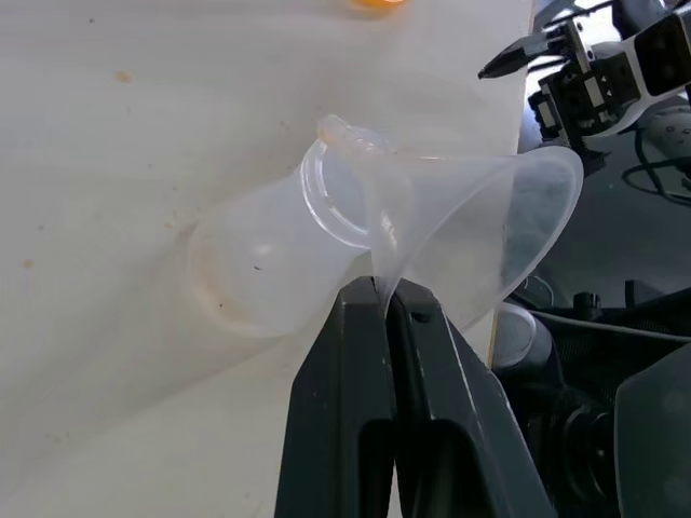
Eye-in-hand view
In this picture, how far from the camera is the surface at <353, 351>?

It's roughly 66 millimetres from the lens.

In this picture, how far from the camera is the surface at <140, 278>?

It's roughly 228 millimetres from the lens.

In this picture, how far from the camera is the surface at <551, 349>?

It's roughly 520 millimetres from the lens.

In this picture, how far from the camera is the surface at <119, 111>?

It's roughly 246 millimetres from the lens.

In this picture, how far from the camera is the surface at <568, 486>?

It's roughly 401 millimetres from the lens.

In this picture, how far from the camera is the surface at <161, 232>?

It's roughly 239 millimetres from the lens.

